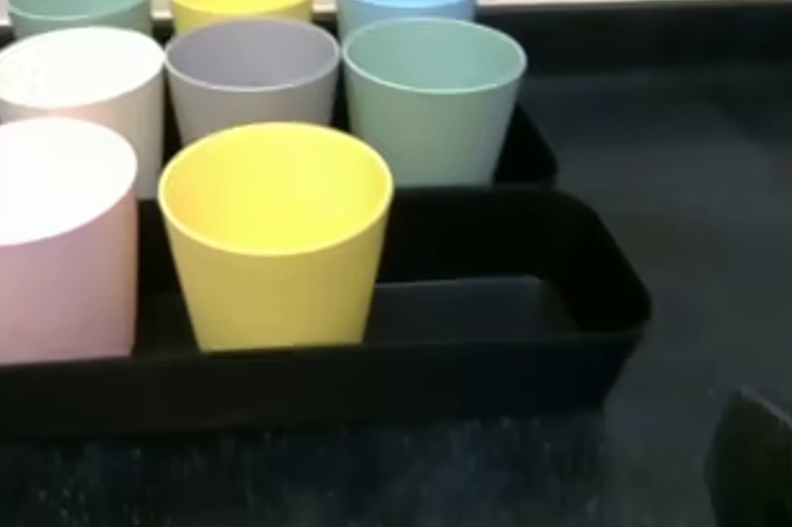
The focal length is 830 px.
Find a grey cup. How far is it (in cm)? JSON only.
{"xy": [250, 64], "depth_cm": 39.0}
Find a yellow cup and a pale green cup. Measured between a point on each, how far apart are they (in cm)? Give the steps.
Yellow cup: pixel (273, 189), depth ≈ 30.3 cm
Pale green cup: pixel (431, 67), depth ≈ 37.2 cm
Difference across the image ≈ 8.9 cm
Depth difference = 37.2 - 30.3 = 6.9 cm
Total distance = sqrt(difference across the image^2 + depth difference^2) = sqrt(8.9^2 + 6.9^2) = 11.3 cm
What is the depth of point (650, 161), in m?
0.42
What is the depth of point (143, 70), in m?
0.36
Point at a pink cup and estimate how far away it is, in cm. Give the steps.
Position in the image: (19, 194)
Edges: (19, 123), (19, 360)
Size in pixels = 360 - 123 = 237 px
Actual size ≈ 8.6 cm
Distance from the camera = focal length * actual size / size in pixels = 830 * 8.6 / 237 = 30.1 cm
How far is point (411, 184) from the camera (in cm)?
34.5
